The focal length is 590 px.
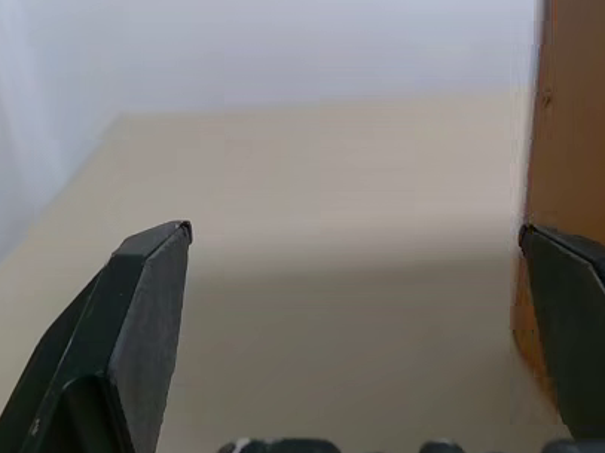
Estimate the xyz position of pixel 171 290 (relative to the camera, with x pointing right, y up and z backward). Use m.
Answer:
(-0.022, -0.011, -0.098)

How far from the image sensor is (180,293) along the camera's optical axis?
0.105 metres

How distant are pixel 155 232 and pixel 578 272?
6.8cm

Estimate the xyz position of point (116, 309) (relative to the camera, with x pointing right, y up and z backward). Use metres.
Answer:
(-0.024, -0.011, -0.077)

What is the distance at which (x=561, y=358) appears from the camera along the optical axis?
0.092 m

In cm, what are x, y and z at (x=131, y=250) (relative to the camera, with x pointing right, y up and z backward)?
(-2.6, -0.4, -9.1)

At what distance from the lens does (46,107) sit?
71.7 cm

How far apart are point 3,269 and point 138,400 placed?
364 mm

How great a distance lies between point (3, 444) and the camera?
6.3cm

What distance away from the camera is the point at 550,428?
23.3 centimetres

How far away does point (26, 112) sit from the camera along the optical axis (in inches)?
28.18

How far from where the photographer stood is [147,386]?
81mm

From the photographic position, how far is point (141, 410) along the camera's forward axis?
0.078 m

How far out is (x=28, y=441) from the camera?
0.205ft
